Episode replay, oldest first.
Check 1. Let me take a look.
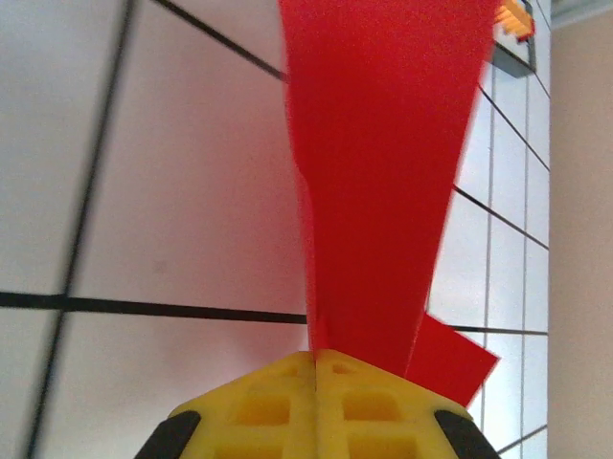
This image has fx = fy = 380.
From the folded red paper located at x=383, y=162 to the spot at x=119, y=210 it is 8.0 cm.
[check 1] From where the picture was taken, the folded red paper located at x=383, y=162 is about 11.2 cm away.
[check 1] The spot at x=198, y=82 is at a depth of 13.3 cm.
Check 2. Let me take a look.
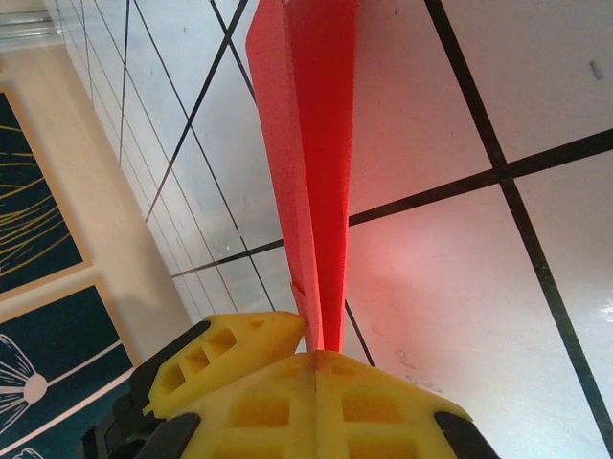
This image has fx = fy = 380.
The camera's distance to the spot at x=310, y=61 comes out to 11.7 cm.
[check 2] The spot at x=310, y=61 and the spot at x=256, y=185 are 10.6 cm apart.
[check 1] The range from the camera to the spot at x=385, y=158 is 11.2 cm.
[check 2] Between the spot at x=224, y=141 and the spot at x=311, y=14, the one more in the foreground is the spot at x=311, y=14.
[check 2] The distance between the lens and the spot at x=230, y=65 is 18.4 cm.
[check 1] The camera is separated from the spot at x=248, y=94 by 14.8 cm.
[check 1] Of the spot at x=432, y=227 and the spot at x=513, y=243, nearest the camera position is the spot at x=432, y=227.
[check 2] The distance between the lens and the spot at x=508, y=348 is 11.3 cm.
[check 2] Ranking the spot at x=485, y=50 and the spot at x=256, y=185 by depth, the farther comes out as the spot at x=256, y=185.
